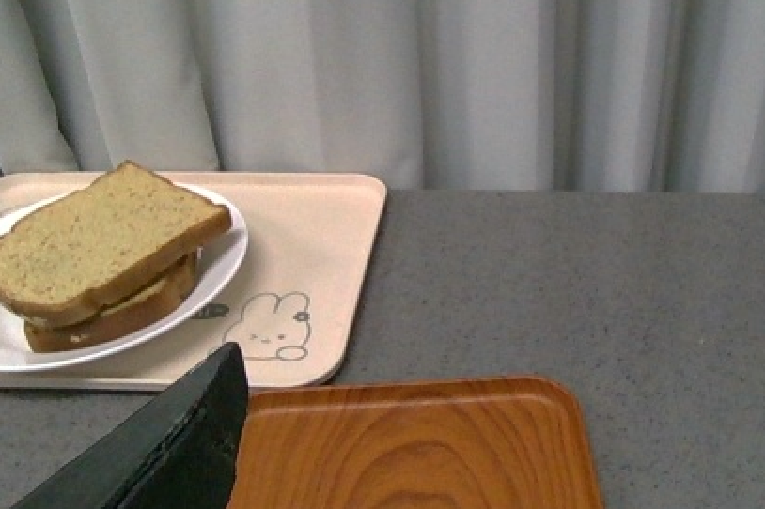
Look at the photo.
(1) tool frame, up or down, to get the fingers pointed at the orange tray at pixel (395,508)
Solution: down
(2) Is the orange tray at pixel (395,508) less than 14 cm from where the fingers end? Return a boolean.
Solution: false
